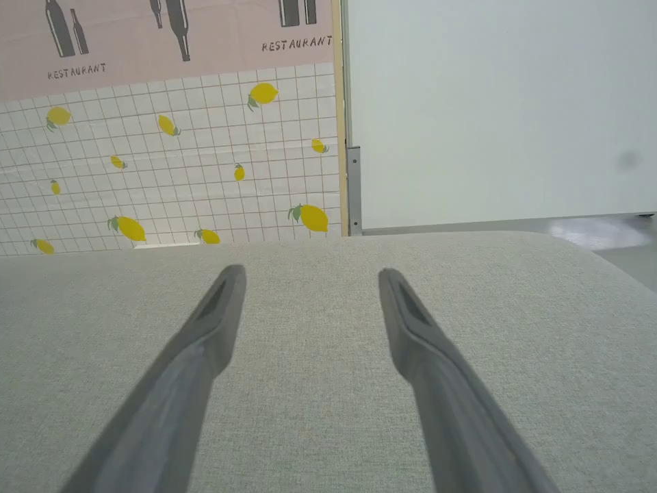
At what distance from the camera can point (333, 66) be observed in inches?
33.35

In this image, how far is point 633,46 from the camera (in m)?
0.99

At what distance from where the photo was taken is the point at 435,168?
1146 mm

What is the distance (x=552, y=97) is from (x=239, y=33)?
93.4 centimetres

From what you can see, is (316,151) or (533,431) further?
(316,151)

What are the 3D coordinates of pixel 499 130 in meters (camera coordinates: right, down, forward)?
(0.536, -0.366, 1.095)

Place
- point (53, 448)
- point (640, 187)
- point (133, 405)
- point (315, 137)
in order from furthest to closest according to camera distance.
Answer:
point (640, 187)
point (315, 137)
point (53, 448)
point (133, 405)

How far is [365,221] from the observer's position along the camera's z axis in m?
1.23

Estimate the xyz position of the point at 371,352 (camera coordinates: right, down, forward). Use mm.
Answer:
(35, 87, 283)

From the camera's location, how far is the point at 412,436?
21.8 cm

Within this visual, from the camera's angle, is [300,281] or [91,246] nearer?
[300,281]

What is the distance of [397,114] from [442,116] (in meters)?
0.14

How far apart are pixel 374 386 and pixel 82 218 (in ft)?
3.77

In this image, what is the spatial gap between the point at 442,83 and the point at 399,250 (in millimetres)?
796

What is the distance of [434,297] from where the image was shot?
352 mm

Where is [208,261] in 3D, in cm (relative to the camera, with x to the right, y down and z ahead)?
(-16.3, 2.0, 44.7)

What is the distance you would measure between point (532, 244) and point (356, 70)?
768 millimetres

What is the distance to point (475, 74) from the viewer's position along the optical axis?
102.0cm

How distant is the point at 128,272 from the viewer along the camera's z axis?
42.9 centimetres

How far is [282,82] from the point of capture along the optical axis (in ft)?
2.82

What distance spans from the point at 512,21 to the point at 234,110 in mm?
815

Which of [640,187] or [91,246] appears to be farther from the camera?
[640,187]

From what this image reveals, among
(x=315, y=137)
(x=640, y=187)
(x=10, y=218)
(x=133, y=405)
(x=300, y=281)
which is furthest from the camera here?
(x=640, y=187)
